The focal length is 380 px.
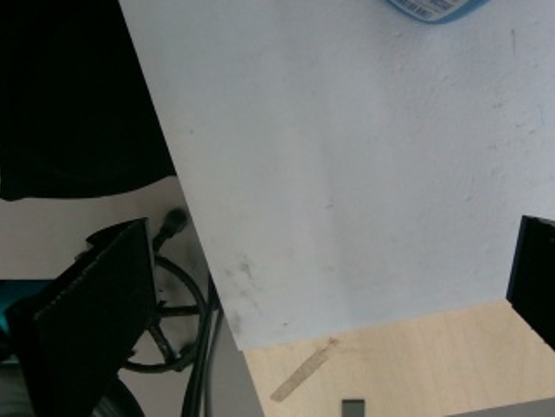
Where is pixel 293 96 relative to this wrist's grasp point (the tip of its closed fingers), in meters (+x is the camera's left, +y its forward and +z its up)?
(0.002, 0.141, 0.083)

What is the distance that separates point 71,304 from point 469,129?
25.7cm

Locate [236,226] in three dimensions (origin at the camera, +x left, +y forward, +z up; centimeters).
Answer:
(3.0, 28.0, -1.3)

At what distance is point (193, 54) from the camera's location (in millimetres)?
251

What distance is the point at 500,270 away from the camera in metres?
0.28

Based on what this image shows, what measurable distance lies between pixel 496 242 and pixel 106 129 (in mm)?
343

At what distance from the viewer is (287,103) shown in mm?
254

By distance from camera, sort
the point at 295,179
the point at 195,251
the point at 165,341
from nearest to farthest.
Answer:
the point at 295,179, the point at 165,341, the point at 195,251

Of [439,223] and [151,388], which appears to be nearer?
[439,223]

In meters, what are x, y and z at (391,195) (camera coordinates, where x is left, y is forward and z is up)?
(-0.081, 0.265, 0.009)

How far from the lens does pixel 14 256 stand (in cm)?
105.5

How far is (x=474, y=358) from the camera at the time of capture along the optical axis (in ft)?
1.03

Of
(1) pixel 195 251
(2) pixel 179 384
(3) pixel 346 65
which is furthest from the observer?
(2) pixel 179 384

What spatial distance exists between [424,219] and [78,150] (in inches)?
12.30

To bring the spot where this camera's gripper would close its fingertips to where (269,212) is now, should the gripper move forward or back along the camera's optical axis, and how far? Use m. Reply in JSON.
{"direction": "forward", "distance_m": 0.164}

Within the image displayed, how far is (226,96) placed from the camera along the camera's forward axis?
0.840 feet

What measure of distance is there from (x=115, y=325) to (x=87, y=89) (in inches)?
12.48

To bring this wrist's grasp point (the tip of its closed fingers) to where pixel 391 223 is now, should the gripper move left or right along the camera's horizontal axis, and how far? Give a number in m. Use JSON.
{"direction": "right", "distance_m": 0.070}

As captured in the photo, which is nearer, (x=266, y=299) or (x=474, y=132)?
(x=474, y=132)

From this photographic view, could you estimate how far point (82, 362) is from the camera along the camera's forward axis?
7.0 cm

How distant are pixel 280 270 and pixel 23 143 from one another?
0.27 metres

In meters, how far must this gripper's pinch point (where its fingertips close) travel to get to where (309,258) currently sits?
0.17

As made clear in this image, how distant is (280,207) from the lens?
0.27 meters

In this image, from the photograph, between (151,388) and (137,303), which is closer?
(137,303)

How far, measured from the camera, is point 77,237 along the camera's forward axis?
1025mm

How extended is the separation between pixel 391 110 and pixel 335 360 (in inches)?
8.39

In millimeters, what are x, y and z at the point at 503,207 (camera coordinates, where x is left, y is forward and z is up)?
(-162, 262, 1)
